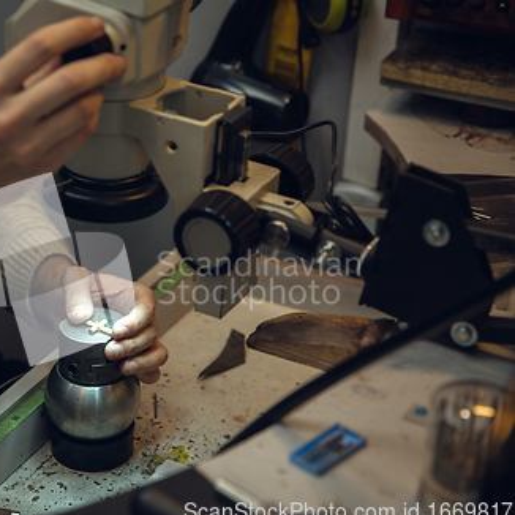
How far into the scene is the workshop tool seen at (90, 398), counting from the camera?
Answer:
90.1cm
Checking: how far is the spot at pixel (435, 251) from my camera right now?
Answer:
73.9cm
For this image, determine the depth of the spot at pixel (33, 188).
Answer:
118.1cm
What is the distance between the camera and the spot at pixel (135, 38)?
Answer:
75.0cm
How far into the scene is the spot at pixel (24, 109), counting from the camera?
Answer:
72.8cm
